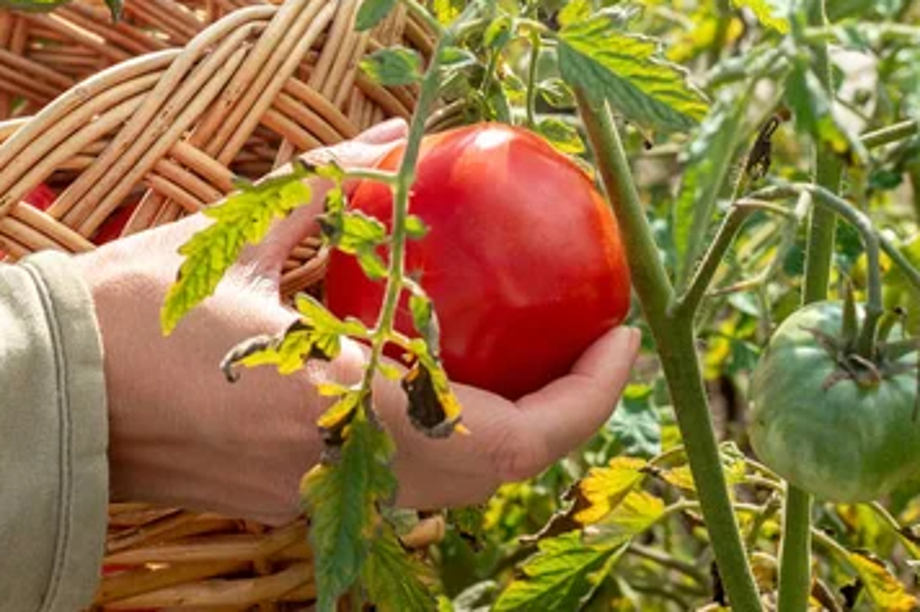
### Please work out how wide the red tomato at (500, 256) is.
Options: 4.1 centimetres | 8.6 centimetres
8.6 centimetres

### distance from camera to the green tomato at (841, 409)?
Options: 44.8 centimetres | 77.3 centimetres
77.3 centimetres

